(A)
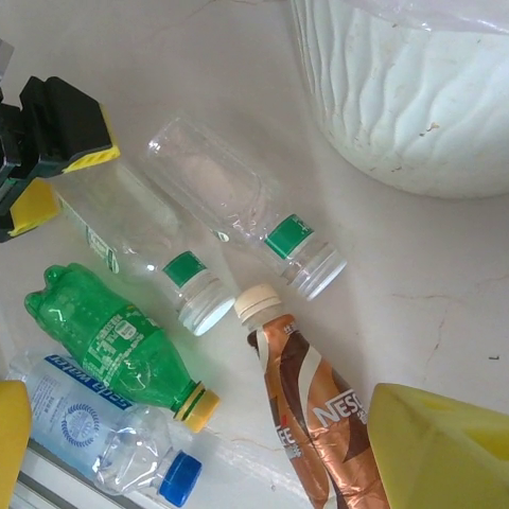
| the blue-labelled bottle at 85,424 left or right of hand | left |
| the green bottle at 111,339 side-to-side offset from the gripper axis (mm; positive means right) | -60 |
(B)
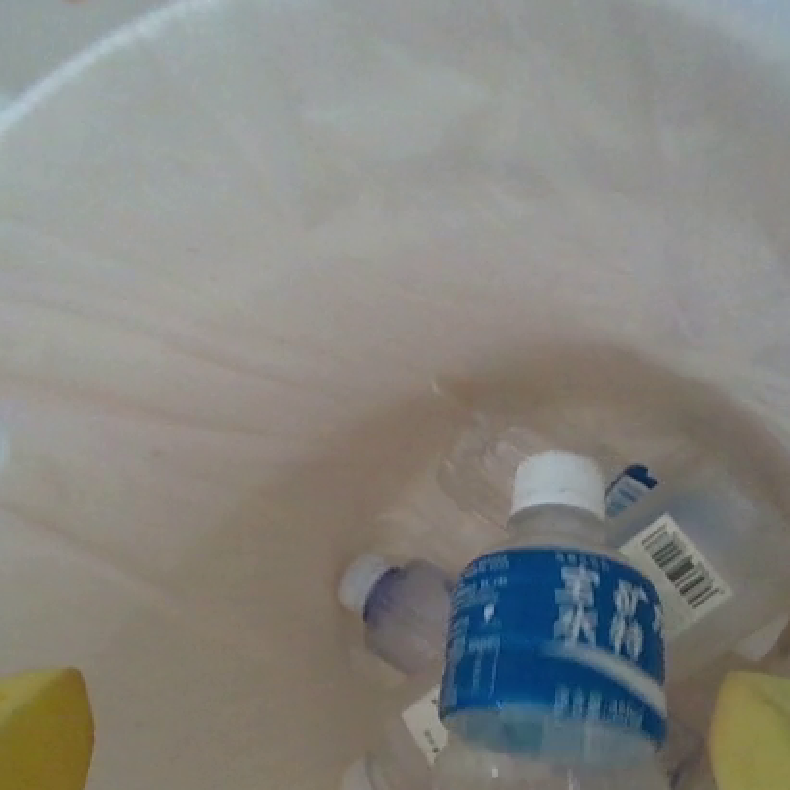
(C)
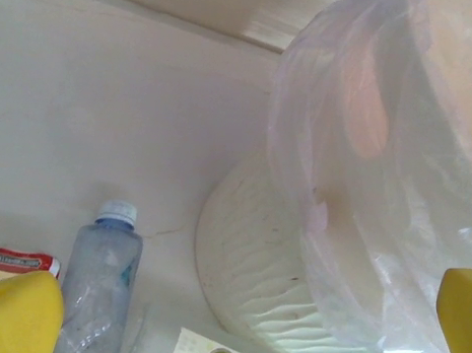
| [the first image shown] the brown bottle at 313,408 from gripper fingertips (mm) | 187 |
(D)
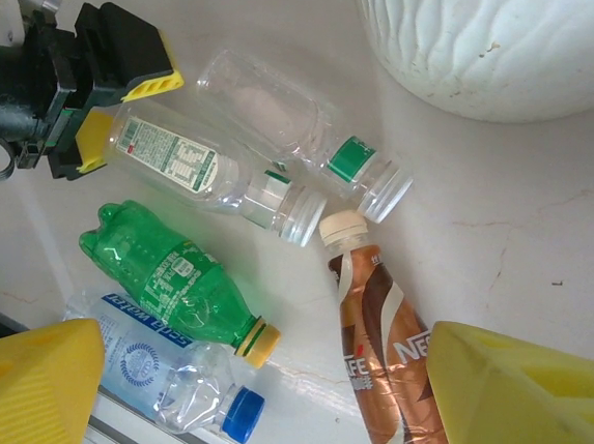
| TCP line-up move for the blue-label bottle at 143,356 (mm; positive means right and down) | (-83, 152) |
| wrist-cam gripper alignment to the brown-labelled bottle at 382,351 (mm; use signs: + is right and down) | (70, 120) |
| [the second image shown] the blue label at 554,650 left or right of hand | right |
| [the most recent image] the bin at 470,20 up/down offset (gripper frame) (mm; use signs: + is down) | -63 |
